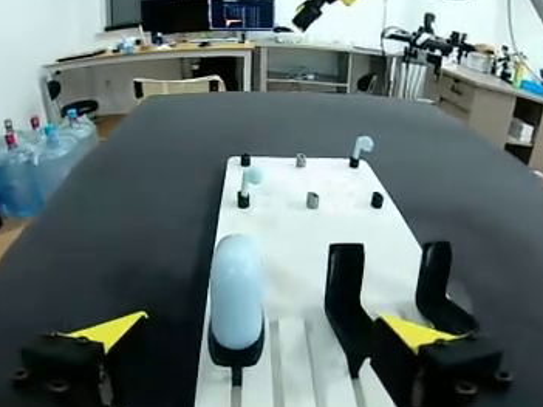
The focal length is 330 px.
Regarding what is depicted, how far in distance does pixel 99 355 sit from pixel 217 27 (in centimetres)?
274.7

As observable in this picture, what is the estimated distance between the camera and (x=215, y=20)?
2330mm

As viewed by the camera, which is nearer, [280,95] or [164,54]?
[280,95]

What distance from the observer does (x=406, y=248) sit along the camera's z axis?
236 millimetres

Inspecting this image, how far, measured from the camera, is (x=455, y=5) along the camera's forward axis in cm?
229.5

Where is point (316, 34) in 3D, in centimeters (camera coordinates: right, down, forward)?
(40.0, -146.1, 254.6)

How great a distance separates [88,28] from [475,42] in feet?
12.160

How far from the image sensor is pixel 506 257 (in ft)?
0.764

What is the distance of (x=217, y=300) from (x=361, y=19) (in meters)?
2.988

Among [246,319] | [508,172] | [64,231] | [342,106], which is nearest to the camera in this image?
[246,319]

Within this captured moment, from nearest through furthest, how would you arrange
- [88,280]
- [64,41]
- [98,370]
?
[98,370] < [88,280] < [64,41]

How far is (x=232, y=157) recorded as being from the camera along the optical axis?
362mm

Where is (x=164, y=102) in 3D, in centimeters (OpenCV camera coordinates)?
(-21.3, -20.1, 60.7)

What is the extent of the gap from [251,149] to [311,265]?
22.0cm

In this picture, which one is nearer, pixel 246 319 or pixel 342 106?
pixel 246 319

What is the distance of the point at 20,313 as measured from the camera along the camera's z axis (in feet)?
0.543

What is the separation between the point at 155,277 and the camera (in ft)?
0.692

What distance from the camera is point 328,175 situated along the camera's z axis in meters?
0.336

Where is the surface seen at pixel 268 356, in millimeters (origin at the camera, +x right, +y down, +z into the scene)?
(-1, 80, 158)

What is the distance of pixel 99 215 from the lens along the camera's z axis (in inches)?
10.62

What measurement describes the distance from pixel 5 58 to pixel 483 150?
2.504 meters

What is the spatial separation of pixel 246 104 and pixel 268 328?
19.30 inches

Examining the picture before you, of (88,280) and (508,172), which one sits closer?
(88,280)
